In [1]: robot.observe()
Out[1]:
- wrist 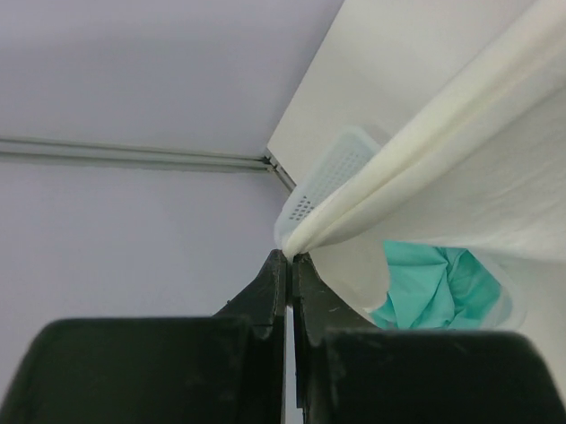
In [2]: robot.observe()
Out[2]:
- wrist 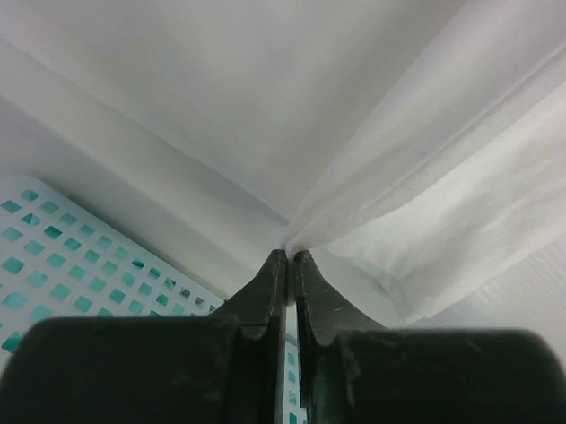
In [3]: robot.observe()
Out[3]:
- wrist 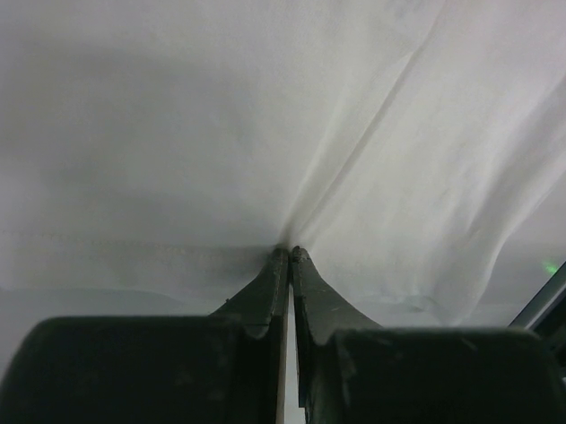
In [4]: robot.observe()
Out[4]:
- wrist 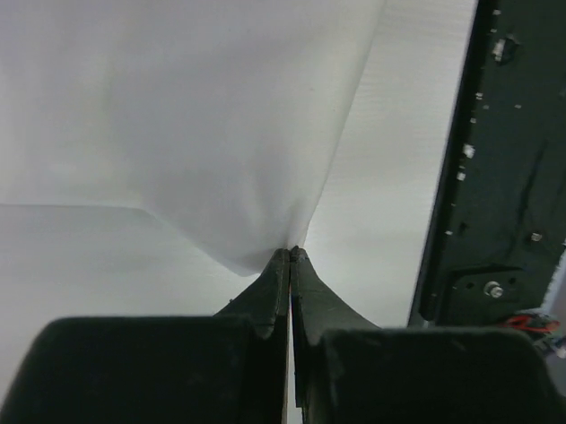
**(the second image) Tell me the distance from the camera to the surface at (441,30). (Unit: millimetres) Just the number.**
121

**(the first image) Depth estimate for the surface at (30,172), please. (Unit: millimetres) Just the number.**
538

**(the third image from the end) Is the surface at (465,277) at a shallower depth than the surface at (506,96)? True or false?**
False

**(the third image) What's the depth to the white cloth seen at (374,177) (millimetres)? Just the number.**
142

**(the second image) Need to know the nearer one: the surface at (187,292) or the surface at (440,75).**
surface at (440,75)

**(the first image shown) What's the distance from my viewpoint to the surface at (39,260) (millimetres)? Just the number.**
446

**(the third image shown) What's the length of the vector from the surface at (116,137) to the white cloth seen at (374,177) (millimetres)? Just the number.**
96

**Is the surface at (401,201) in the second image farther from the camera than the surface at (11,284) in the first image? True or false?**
False

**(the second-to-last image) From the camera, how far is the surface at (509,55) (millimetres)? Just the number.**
125

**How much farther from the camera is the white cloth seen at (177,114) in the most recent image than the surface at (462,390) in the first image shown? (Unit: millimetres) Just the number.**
165

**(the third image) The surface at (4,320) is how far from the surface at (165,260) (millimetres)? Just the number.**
73

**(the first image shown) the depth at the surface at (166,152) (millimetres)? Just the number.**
696

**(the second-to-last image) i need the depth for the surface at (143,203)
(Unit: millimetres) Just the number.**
127

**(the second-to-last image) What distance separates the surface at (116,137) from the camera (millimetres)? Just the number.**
112

